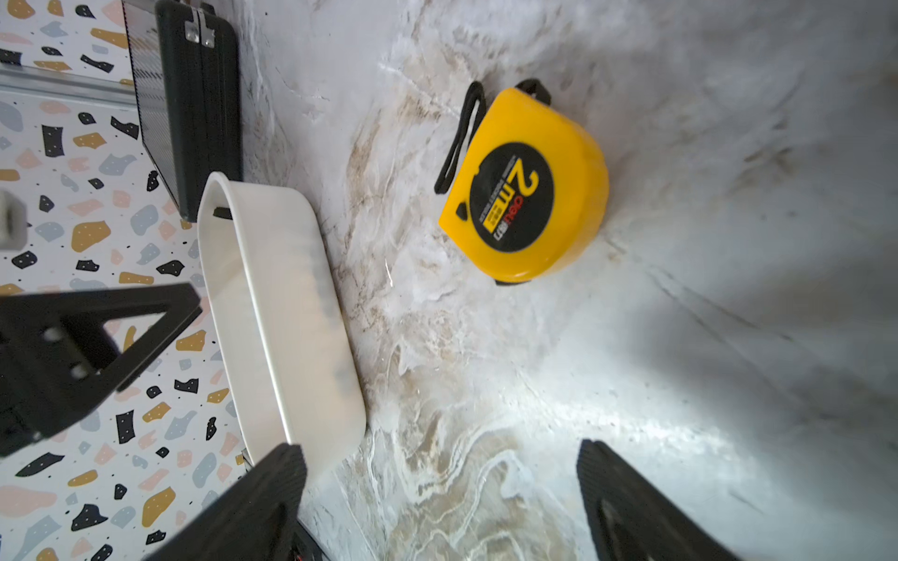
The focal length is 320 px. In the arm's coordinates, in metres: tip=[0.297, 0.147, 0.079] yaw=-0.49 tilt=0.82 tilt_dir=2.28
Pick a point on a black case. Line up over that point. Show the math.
Black case: at (182, 43)
Going straight down, the gripper lands at: (548, 379)
Error right in the image ≈ -0.353 m
Error up in the image ≈ 0.214 m
Image right, in the arm's axes = (cos(yaw), sin(yaw)) = (cos(-0.49), sin(-0.49)) = (0.882, -0.471)
Image up, in the arm's axes = (-sin(yaw), cos(yaw)) = (0.471, 0.882)
Move = error right × image right + error up × image up = -0.353 × (0.882, -0.471) + 0.214 × (0.471, 0.882) = (-0.211, 0.355) m
Goal = tip + move = (0.297, 0.147) + (-0.211, 0.355) = (0.086, 0.502) m
Distance to move = √((-0.211)² + 0.355²) = 0.413 m
Lined up already (within 0.02 m)? 0.413 ≥ 0.02, so no
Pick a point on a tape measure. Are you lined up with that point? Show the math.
Tape measure: at (522, 215)
Going straight down, the gripper lands at: (548, 379)
Error right in the image ≈ 0.000 m
Error up in the image ≈ 0.067 m
Image right, in the arm's axes = (cos(yaw), sin(yaw)) = (cos(-0.49), sin(-0.49)) = (0.882, -0.471)
Image up, in the arm's axes = (-sin(yaw), cos(yaw)) = (0.471, 0.882)
Move = error right × image right + error up × image up = 0.000 × (0.882, -0.471) + 0.067 × (0.471, 0.882) = (0.032, 0.059) m
Goal = tip + move = (0.297, 0.147) + (0.032, 0.059) = (0.329, 0.206) m
Distance to move = √(0.032² + 0.059²) = 0.067 m
Lined up (within 0.02 m)? 0.067 ≥ 0.02, so no
